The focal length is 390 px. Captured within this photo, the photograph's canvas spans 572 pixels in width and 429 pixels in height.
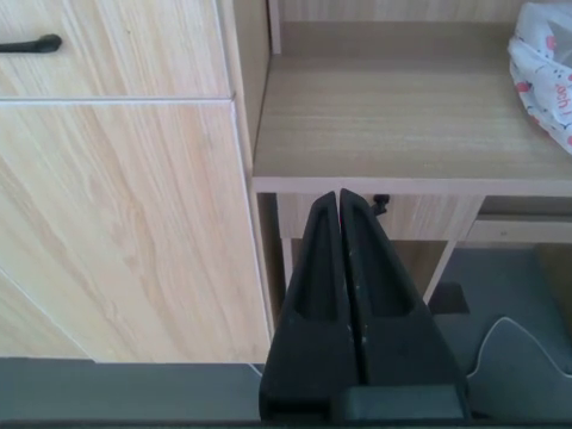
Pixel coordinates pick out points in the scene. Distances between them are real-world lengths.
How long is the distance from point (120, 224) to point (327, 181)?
0.293 meters

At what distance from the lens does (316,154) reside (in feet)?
1.646

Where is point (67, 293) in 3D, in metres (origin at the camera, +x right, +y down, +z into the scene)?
(-0.382, 0.140, 0.685)

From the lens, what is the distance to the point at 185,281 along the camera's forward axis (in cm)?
64.6

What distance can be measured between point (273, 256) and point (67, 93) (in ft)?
1.222

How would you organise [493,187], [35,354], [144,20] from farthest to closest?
[35,354] → [493,187] → [144,20]

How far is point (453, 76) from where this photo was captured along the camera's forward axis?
0.609m

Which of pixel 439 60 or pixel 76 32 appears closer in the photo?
pixel 76 32

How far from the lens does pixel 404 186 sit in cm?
47.7

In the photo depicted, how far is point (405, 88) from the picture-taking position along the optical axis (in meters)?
0.592

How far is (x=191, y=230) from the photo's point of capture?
1.807 ft

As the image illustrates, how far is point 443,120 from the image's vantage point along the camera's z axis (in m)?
0.539

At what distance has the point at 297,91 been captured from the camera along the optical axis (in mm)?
594

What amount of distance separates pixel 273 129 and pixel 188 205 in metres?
0.154

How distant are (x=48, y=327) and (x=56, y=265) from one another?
24.4cm

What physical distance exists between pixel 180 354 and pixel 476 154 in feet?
2.362

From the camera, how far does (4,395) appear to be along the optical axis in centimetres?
91.8

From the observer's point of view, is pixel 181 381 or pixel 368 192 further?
pixel 181 381

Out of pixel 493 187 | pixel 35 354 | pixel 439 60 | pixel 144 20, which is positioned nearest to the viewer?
pixel 144 20

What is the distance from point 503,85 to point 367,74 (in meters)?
0.210

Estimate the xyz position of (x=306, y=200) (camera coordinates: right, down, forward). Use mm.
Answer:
(29, -17, 516)

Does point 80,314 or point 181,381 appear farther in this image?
point 181,381

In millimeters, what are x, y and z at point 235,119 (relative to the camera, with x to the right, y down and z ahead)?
(-54, -100, 418)
